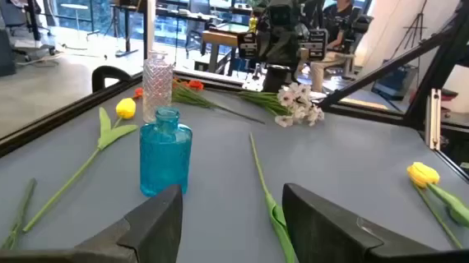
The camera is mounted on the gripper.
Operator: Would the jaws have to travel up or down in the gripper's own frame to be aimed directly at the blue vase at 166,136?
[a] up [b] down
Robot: [b]
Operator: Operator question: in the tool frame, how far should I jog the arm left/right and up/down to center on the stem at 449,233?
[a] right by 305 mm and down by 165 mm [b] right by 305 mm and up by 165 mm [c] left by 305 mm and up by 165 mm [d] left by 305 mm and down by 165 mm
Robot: [a]
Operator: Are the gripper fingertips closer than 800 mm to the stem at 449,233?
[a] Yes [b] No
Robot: [a]
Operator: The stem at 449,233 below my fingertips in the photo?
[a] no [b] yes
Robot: [b]
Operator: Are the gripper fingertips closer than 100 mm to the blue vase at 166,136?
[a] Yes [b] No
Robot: [b]
